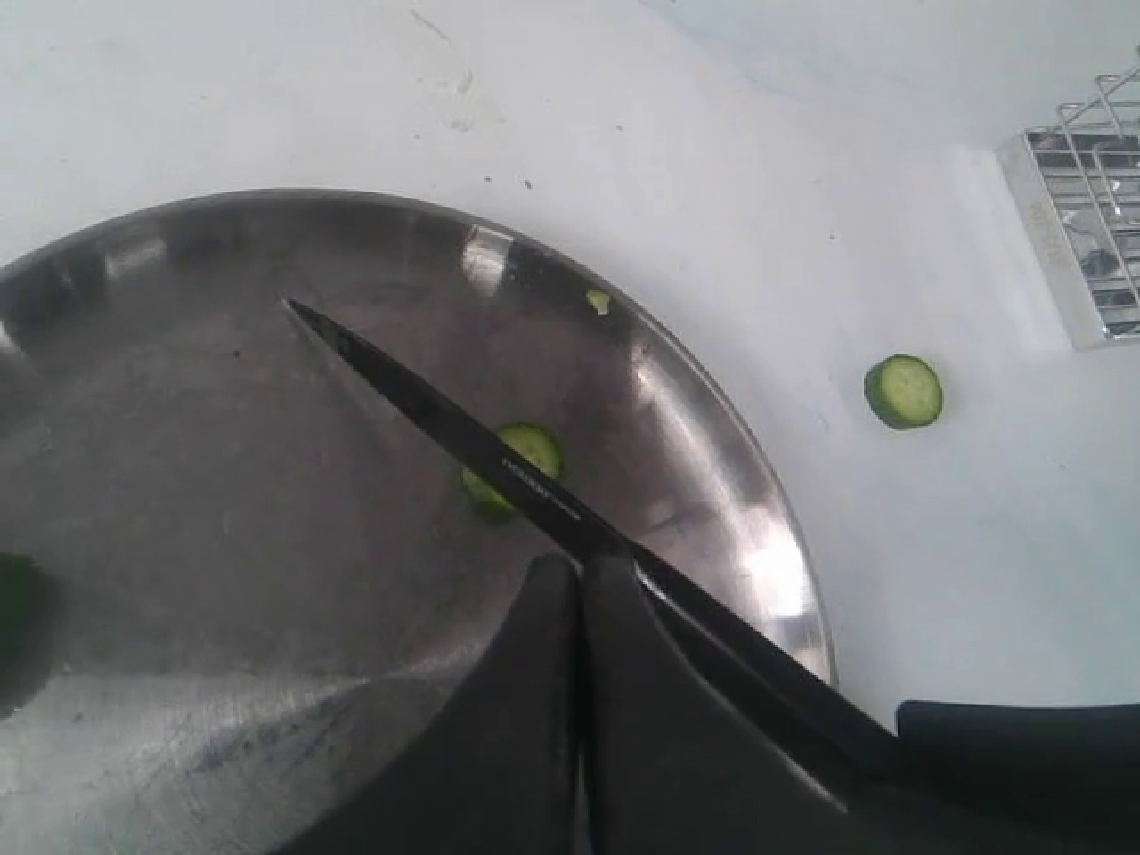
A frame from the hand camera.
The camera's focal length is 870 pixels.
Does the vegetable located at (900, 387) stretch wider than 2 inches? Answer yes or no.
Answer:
No
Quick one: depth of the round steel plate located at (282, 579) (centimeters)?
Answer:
22.1 centimeters
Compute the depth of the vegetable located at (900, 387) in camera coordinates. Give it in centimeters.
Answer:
31.4 centimeters
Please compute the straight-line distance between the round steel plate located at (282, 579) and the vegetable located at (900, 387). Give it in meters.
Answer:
0.217 meters
